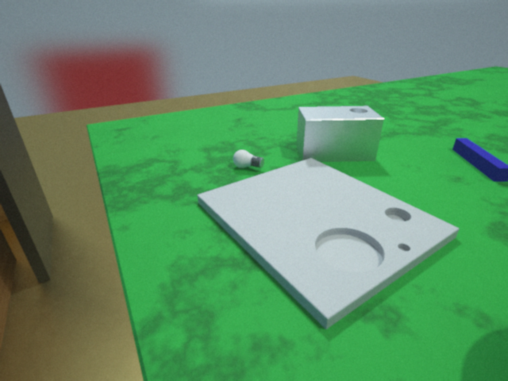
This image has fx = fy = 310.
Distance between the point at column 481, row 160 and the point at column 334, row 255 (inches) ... 9.2
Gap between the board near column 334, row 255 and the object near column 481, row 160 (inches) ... 4.9
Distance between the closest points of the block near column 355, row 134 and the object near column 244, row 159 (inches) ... 1.9
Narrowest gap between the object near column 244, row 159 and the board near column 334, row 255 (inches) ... 0.6
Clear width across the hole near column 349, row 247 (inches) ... 1.9
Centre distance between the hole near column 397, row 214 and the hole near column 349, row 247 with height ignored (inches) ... 2.6
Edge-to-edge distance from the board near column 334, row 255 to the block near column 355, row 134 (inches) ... 0.3
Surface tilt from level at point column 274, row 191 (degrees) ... 0
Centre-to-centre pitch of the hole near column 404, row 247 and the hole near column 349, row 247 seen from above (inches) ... 1.5
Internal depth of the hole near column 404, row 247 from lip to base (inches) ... 0.2
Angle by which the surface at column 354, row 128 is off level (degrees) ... 90
